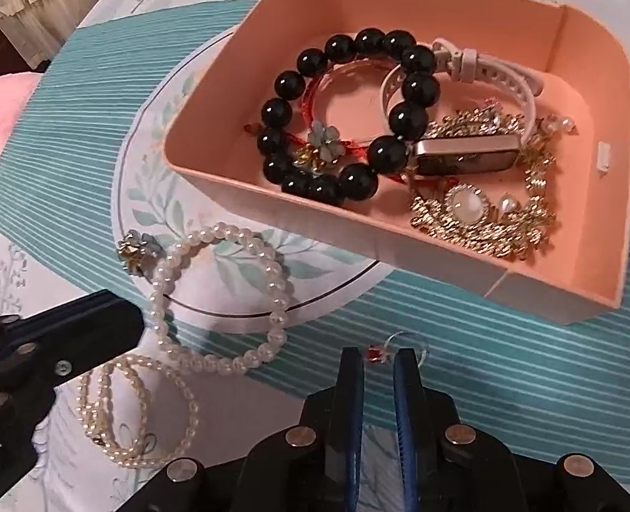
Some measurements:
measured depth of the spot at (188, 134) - 160 mm
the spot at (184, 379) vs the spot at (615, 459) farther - the spot at (184, 379)
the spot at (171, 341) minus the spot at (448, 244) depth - 70 mm
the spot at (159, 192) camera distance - 204 mm
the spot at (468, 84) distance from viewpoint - 167 mm
